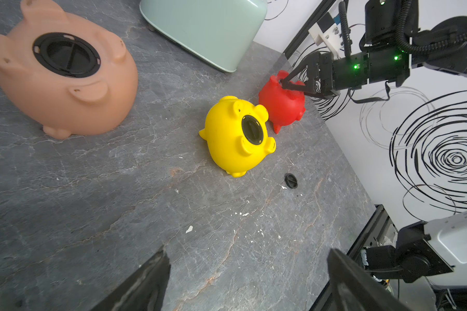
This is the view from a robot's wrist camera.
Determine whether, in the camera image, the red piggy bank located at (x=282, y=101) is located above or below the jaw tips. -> Above.
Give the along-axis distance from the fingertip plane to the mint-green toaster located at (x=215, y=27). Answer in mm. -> 366 millimeters.
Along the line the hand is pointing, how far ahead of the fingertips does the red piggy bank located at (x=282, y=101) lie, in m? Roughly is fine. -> 0.35 meters.
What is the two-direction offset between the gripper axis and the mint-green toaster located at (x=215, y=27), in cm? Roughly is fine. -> 6 centimeters to the left and 15 centimeters up.
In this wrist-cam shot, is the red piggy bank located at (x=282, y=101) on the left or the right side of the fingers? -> Right.
